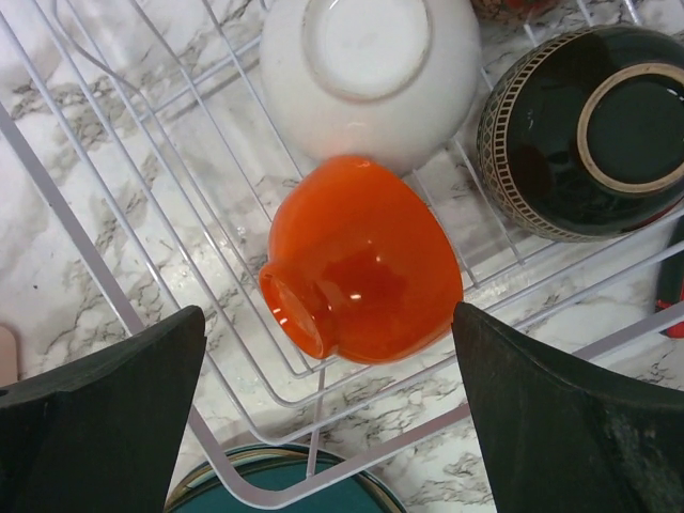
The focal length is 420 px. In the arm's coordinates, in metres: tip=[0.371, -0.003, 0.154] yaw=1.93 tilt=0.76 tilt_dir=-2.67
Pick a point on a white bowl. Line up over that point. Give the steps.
White bowl: pixel (371, 79)
Where the gripper would land: (337, 296)
Gap right in the picture ≈ 0.014 m
Gap up in the picture ≈ 0.092 m
Picture right, in the arm's axes = (cos(yaw), sin(yaw)) = (cos(1.93), sin(1.93)) = (-0.352, 0.936)
Picture up, in the arm's axes = (-sin(yaw), cos(yaw)) = (-0.936, -0.352)
Move = gap right × picture right + gap up × picture up = 0.014 × (-0.352, 0.936) + 0.092 × (-0.936, -0.352) = (-0.091, -0.019) m
Target = tip + move = (0.371, -0.003) + (-0.091, -0.019) = (0.280, -0.022) m
Length of the move = √((-0.091)² + (-0.019)²) = 0.093 m
Lined up before moving (within 0.02 m)? 0.093 ≥ 0.02, so no
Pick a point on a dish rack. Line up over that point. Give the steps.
Dish rack: pixel (497, 288)
Where the gripper would land: (337, 296)
Gap right in the picture ≈ 0.093 m
Gap up in the picture ≈ -0.016 m
Picture right, in the arm's axes = (cos(yaw), sin(yaw)) = (cos(1.93), sin(1.93)) = (-0.352, 0.936)
Picture up, in the arm's axes = (-sin(yaw), cos(yaw)) = (-0.936, -0.352)
Move = gap right × picture right + gap up × picture up = 0.093 × (-0.352, 0.936) + (-0.016) × (-0.936, -0.352) = (-0.018, 0.093) m
Target = tip + move = (0.371, -0.003) + (-0.018, 0.093) = (0.353, 0.090) m
Length of the move = √((-0.018)² + 0.093²) = 0.095 m
Lined up before moving (within 0.02 m)? 0.095 ≥ 0.02, so no
